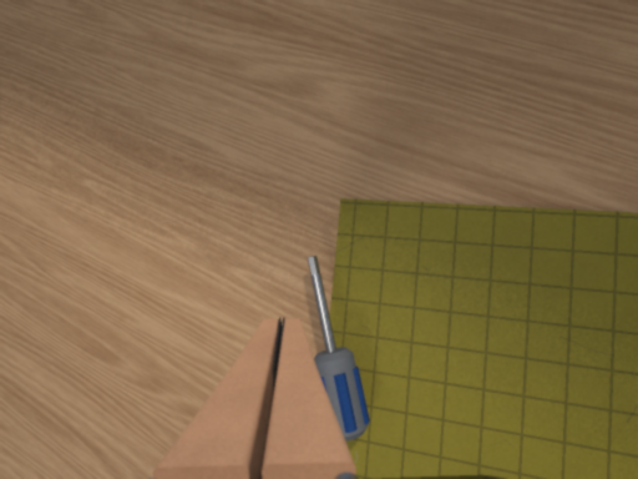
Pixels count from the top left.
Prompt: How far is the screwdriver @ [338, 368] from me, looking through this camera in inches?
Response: 7.2

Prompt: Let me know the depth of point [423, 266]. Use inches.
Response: 7.8

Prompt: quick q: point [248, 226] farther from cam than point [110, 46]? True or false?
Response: False.

